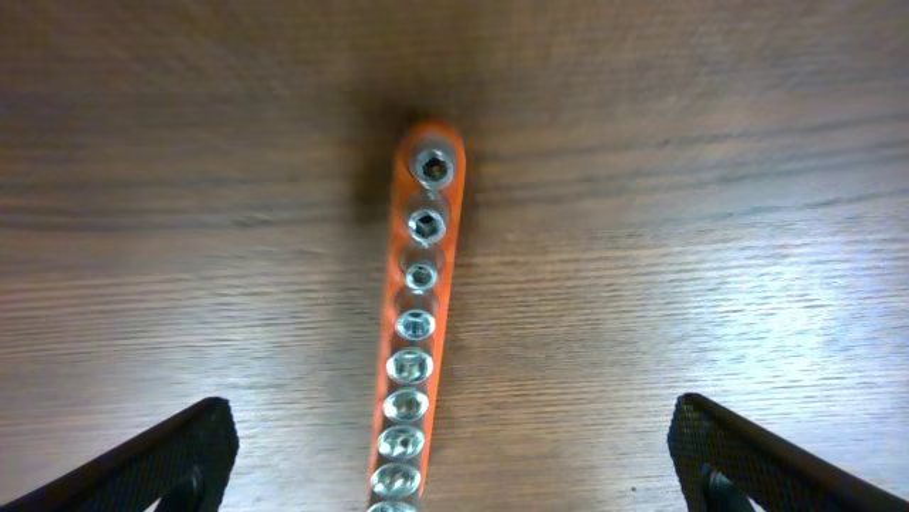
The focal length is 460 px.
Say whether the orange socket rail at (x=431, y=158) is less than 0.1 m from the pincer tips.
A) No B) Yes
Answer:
B)
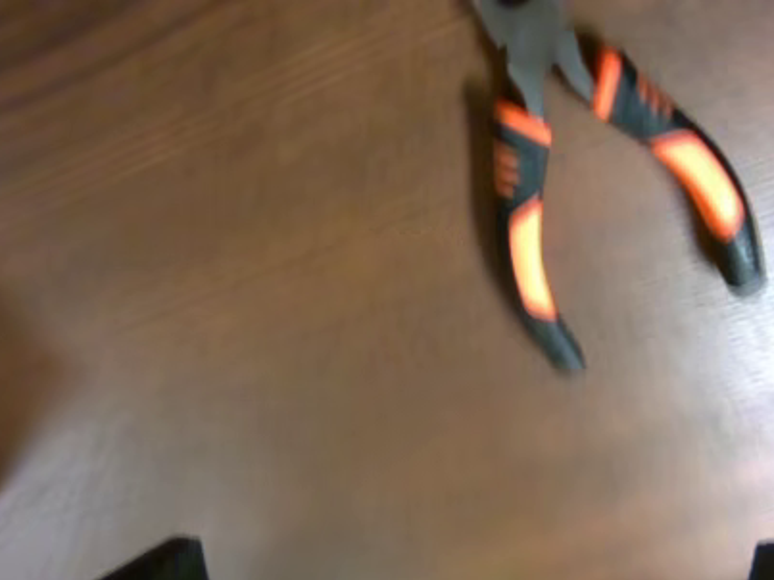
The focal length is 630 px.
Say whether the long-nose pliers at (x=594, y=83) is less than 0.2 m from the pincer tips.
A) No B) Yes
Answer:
B)
